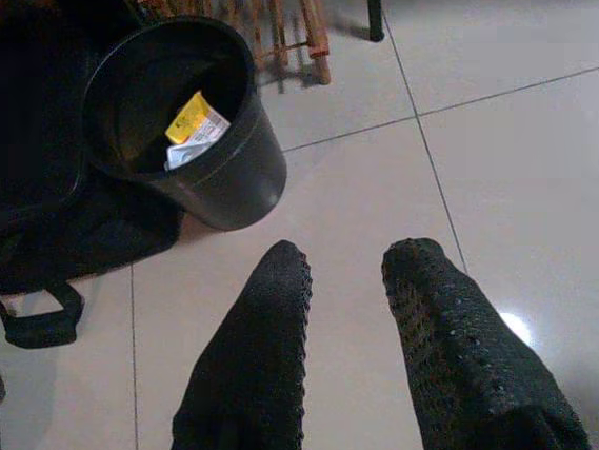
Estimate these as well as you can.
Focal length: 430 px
Tell me: pixel column 119, row 95 or pixel column 386, row 14, which is nearer the camera? Tell me briefly.
Answer: Pixel column 119, row 95.
Do you think pixel column 238, row 16 or pixel column 196, row 108 is closer to the camera? Tell me briefly.
Answer: The closer one is pixel column 196, row 108.
Estimate how far pixel column 320, row 139 lies from pixel column 321, row 35 in the physical scene. (Unit: inches) Tell me briefly.
Answer: About 6.9 in apart.
Quick check: how far is pixel column 171, row 259 from pixel column 238, row 16 (inches)? Tell me briefly.
Answer: Just about 20.4 in.
how far is it pixel column 386, row 14 to pixel column 119, row 95
(Unit: inches) Tell me briefly.
Answer: Close to 21.0 in.
camera to pixel column 321, row 35 distance pls
(Unit: inches) Tell me briefly.
Answer: I'd estimate 28.1 in.
How far into the scene is pixel column 320, row 139, counting from the camera (inches)? Tell me briefly.
Answer: Around 30.7 in.
If I'm looking through this camera, how far away is pixel column 171, row 259 (inches)? Tell me briefly.
Answer: That's 30.4 in.
